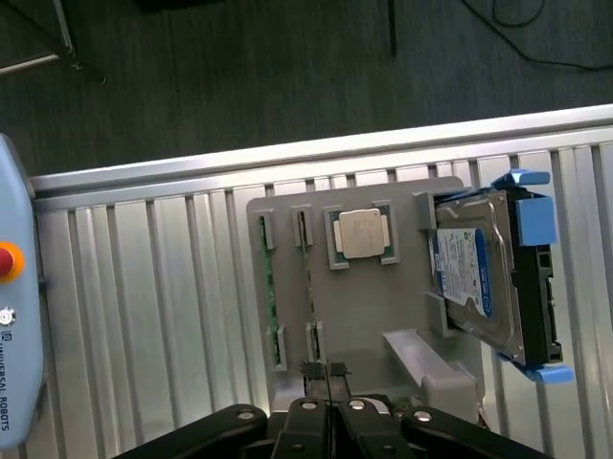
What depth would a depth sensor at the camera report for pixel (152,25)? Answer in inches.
approx. 48.1in

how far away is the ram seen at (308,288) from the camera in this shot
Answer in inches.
approx. 14.0in

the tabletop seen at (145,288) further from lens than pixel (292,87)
no

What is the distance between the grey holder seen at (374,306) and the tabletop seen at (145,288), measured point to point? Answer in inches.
approx. 8.8in

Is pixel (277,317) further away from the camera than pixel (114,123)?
no

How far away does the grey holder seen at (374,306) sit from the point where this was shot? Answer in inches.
approx. 14.1in

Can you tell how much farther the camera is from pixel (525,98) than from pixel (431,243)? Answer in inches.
approx. 34.5in

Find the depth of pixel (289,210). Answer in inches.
approx. 14.2in

